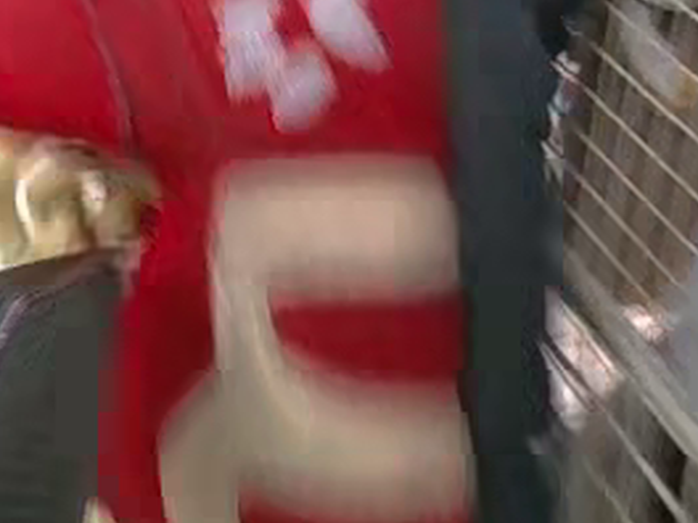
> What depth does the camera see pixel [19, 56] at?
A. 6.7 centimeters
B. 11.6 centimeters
B
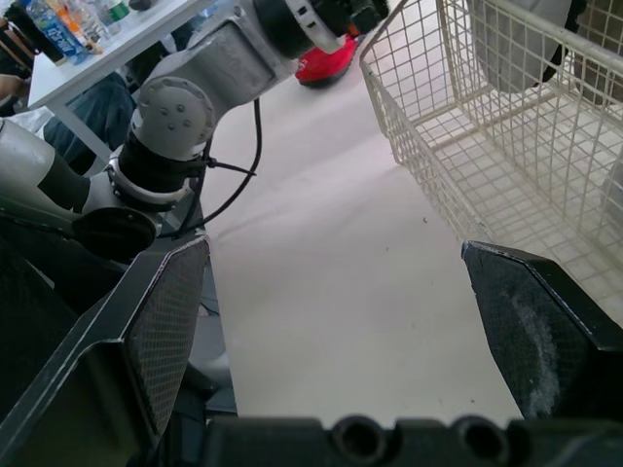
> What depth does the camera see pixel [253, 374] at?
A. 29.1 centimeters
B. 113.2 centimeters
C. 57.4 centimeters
A
